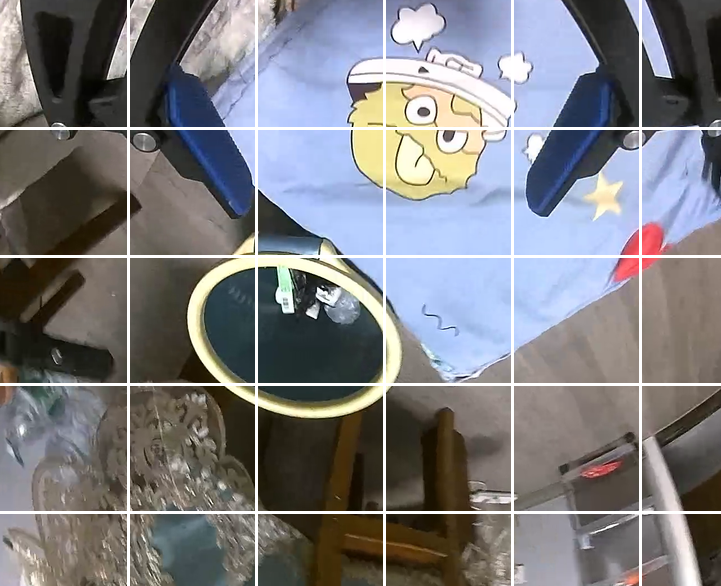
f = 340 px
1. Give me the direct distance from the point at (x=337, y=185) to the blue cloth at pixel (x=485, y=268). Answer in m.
0.168 m.
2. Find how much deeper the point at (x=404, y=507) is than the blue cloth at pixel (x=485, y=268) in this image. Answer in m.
1.010 m.
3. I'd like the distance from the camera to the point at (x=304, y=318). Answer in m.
0.583 m.
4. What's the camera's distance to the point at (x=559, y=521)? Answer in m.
1.056 m.
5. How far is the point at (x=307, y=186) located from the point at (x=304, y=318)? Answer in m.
0.321 m.
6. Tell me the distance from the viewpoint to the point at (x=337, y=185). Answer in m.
0.297 m.
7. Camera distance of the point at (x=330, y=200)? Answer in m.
0.303 m.
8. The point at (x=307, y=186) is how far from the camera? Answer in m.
0.298 m.
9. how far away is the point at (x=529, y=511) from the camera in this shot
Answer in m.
1.207 m.
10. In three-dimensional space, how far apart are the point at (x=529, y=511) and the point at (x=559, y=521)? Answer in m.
0.173 m.
